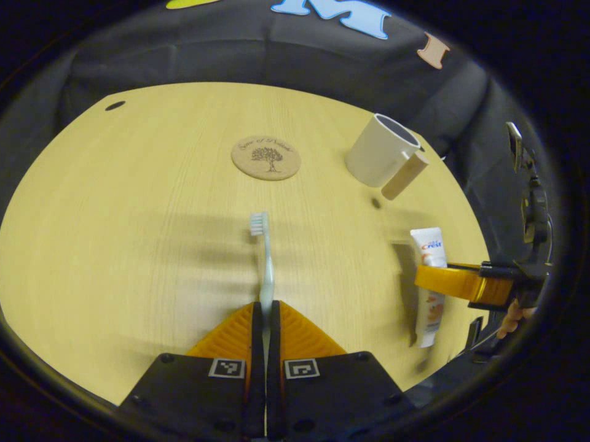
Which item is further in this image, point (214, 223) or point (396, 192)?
point (396, 192)

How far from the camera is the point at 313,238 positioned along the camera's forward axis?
0.764ft

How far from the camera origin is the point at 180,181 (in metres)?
0.213

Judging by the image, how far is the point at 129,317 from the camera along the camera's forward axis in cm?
11.6

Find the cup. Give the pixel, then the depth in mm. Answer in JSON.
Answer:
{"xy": [381, 158], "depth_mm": 268}

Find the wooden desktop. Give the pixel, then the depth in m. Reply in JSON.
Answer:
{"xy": [130, 221], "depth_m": 0.165}

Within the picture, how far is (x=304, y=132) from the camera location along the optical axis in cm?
35.7

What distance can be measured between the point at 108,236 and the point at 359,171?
0.382 meters

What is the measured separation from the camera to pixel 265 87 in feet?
1.527

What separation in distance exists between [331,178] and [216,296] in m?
0.250

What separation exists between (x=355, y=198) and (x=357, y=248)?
0.094 metres

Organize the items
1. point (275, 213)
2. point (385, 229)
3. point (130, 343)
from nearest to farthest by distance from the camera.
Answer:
point (130, 343) → point (275, 213) → point (385, 229)

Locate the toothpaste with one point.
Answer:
[430, 317]

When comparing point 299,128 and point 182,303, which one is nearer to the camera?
point 182,303

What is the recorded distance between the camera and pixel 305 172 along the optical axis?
29.0cm

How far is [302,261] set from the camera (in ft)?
0.700

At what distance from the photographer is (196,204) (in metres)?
0.205

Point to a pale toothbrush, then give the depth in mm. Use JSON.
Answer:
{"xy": [268, 282], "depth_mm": 163}

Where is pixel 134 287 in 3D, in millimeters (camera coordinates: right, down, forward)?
(-158, 78, 134)

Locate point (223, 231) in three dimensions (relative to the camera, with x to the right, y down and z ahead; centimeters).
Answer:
(-7.8, 1.3, 20.1)

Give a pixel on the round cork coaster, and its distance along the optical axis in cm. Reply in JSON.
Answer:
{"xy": [266, 157], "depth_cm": 27.9}

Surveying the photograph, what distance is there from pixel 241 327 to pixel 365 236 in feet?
0.704
